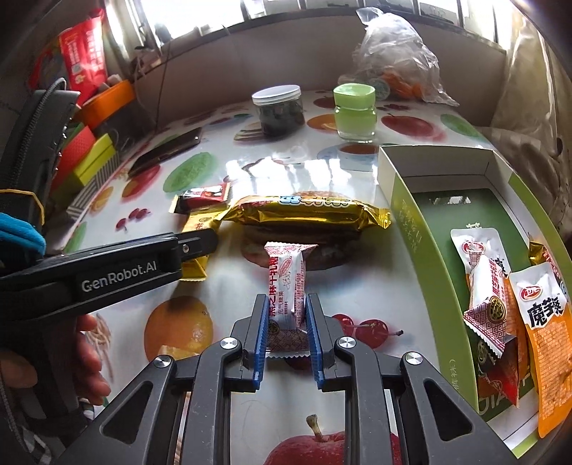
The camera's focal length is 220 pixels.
what is distance between the spot at pixel 111,257 and the spot at pixel 356,67
Report lengths in millimetres.
The distance is about 470 millimeters.

what is distance between the spot at pixel 412,127 and the spot at pixel 152,177
Report lengths in millimetres.
The distance is about 400 millimeters.

what is distance between the spot at pixel 357,188 and the spot at pixel 189,381
Report lengths in millimetres.
The distance is about 186 millimeters.

Is it the spot at pixel 356,67 or the spot at pixel 285,157 that's closer to the camera?
Going with the spot at pixel 285,157.

What distance is the spot at pixel 357,188 from the camera at in millimetres?
Roughly 186 millimeters.

How far does the spot at pixel 412,127 lie from the point of view of this shot in millimetres?
It's roughly 245 millimeters from the lens.

